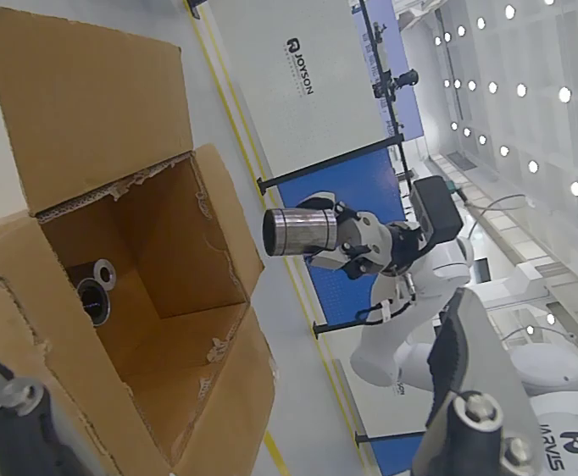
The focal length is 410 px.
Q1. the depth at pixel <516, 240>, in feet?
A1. 23.4 feet

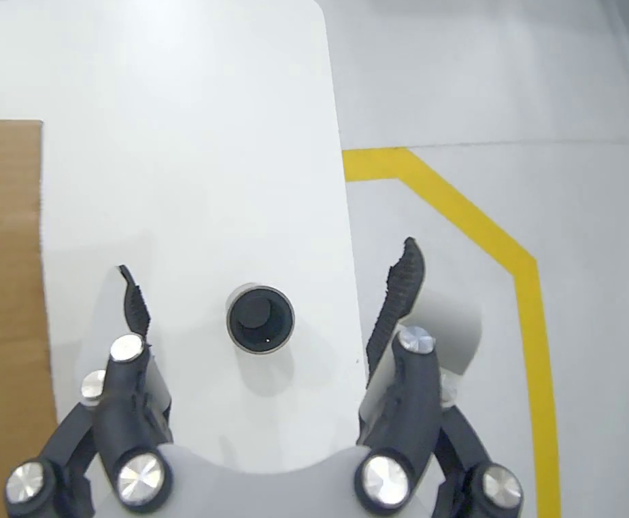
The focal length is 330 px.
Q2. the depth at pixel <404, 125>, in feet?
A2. 3.5 feet

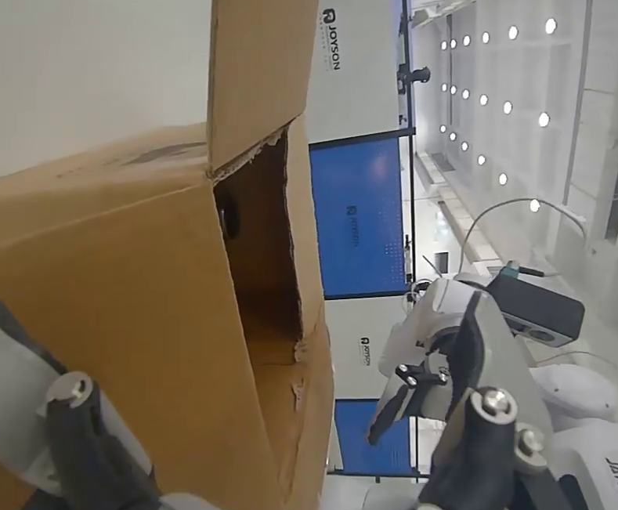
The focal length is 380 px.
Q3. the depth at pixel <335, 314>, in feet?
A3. 12.4 feet

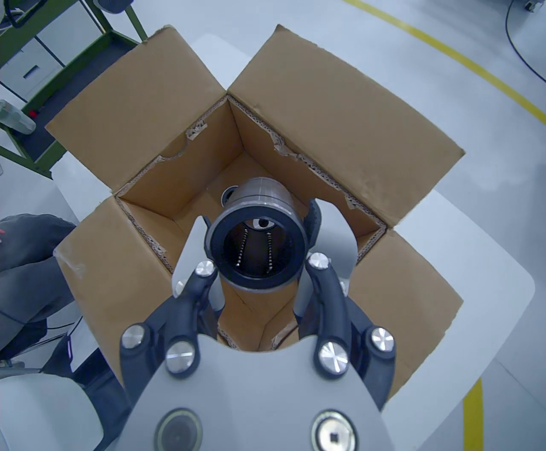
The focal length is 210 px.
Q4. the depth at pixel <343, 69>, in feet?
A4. 0.8 feet

